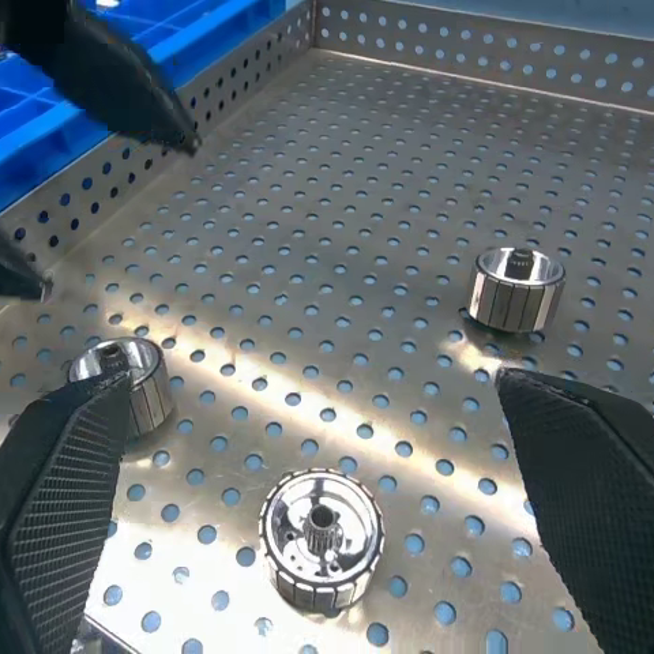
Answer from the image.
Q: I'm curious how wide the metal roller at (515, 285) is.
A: 3.6 cm
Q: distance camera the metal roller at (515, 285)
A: 22.6 cm
